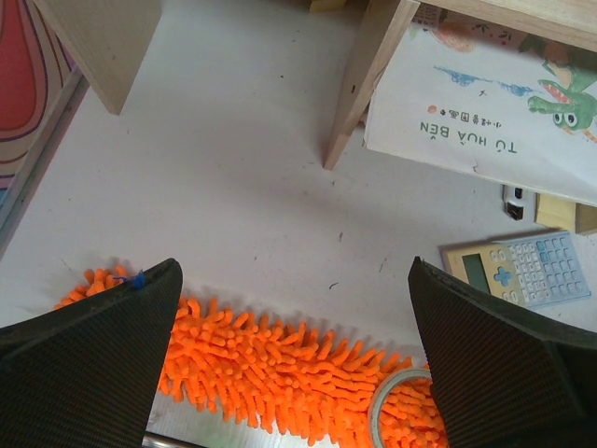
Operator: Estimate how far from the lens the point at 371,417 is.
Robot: approximately 32.2 cm
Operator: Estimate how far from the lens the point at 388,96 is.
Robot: approximately 30.2 cm
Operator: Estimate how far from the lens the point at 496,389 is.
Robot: approximately 8.4 cm
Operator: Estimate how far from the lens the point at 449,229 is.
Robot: approximately 42.7 cm
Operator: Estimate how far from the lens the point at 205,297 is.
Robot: approximately 37.6 cm
